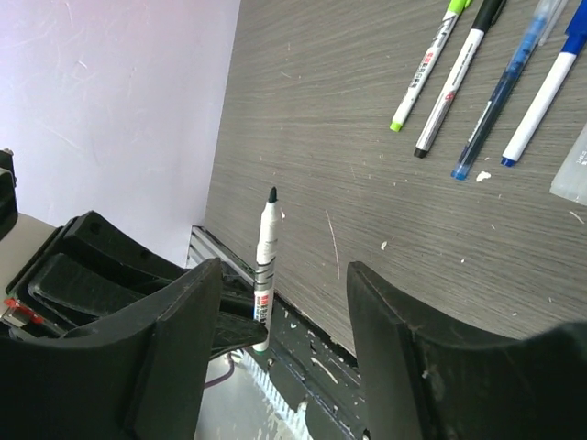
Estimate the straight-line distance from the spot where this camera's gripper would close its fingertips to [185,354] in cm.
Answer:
6.2

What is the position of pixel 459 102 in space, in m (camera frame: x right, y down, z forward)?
(0.133, -0.095, 0.279)

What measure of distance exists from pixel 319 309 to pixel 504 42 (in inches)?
11.78

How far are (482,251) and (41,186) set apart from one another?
738 mm

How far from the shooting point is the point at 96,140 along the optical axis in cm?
69.2

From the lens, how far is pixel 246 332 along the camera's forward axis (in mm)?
206

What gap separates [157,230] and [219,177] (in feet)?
0.658

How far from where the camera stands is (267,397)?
0.484 metres

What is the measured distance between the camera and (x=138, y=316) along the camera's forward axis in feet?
0.280

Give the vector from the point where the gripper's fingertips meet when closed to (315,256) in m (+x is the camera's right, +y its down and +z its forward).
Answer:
(0.034, 0.020, 0.274)

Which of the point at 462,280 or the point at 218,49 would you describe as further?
the point at 218,49

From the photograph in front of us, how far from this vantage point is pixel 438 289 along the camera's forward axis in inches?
11.08

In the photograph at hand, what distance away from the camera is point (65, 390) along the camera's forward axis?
0.050 meters

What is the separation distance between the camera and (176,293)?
10.3cm

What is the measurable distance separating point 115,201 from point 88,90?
21.5 centimetres

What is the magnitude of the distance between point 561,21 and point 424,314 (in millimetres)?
244

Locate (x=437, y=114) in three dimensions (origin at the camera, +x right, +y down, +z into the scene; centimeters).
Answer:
(11.9, -8.8, 28.6)

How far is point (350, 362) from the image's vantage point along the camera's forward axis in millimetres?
361

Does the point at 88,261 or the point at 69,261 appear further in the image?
the point at 88,261

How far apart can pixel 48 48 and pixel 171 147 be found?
0.263 meters

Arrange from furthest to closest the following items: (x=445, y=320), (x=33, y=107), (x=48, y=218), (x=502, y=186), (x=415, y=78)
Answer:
(x=48, y=218), (x=33, y=107), (x=415, y=78), (x=502, y=186), (x=445, y=320)

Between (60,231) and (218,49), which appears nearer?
(60,231)

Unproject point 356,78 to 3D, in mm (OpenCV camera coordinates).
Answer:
(73, -157, 386)

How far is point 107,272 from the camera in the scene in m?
0.209

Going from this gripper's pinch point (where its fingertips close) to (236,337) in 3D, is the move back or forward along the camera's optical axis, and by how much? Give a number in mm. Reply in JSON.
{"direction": "forward", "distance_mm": 58}

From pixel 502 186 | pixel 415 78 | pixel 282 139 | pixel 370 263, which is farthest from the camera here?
pixel 282 139

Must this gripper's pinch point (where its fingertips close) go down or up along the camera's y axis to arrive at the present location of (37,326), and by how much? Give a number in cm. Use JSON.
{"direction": "down", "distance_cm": 3.5}
